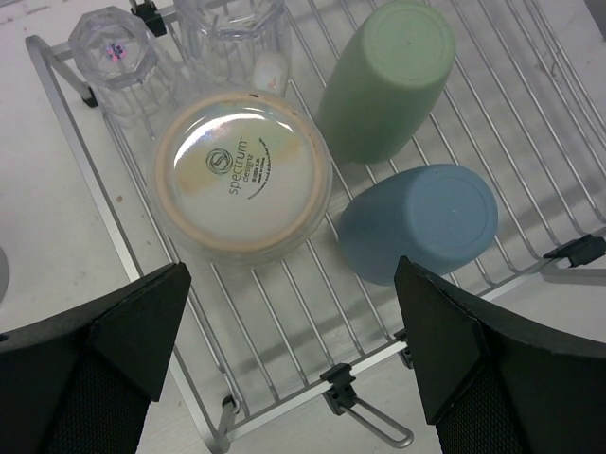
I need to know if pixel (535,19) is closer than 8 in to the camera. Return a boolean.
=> False
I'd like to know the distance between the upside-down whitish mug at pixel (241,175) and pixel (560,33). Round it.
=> 16 in
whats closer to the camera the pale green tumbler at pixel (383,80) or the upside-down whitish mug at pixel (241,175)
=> The upside-down whitish mug
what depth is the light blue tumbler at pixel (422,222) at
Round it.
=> 7 in
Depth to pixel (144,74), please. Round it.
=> 9 in
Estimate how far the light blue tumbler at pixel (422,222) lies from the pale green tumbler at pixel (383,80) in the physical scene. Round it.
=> 3 in
